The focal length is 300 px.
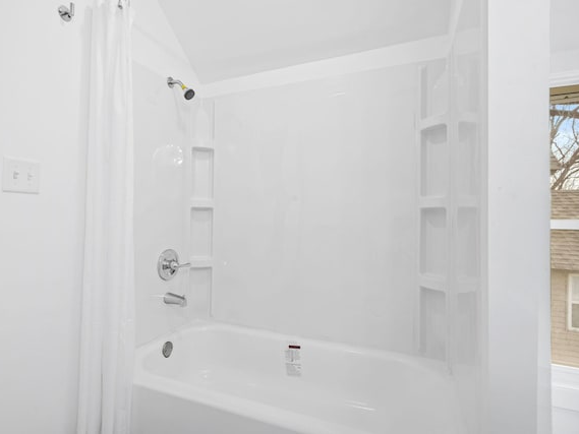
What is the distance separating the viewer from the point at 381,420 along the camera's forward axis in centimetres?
145

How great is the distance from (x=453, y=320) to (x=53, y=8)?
79.2 inches

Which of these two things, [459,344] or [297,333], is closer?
[459,344]

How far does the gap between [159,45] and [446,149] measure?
64.0 inches

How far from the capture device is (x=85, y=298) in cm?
112

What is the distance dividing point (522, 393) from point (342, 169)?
1.20 metres

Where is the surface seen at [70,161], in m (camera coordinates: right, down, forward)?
(-0.87, -0.22, 1.14)

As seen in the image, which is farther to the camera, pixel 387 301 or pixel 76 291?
pixel 387 301

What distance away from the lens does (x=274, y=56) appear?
5.72ft

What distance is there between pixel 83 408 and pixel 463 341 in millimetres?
1404

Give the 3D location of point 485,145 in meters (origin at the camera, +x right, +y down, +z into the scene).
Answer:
(0.47, -0.17, 0.73)

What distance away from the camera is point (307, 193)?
5.63 feet

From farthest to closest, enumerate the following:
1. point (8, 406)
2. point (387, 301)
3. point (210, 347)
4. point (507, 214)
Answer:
point (210, 347), point (387, 301), point (8, 406), point (507, 214)

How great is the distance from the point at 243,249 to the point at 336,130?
0.90 metres

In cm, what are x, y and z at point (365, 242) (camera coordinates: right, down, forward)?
(41, 14, 160)

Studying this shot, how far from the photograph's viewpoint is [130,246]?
117 centimetres

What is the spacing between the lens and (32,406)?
1.02m

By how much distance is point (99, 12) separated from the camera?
1.16 m

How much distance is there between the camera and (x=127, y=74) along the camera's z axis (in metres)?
1.16

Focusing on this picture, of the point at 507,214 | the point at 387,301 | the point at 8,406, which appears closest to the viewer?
the point at 507,214

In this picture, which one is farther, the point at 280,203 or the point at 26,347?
the point at 280,203

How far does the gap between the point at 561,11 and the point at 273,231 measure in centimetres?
159

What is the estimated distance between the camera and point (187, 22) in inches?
67.1
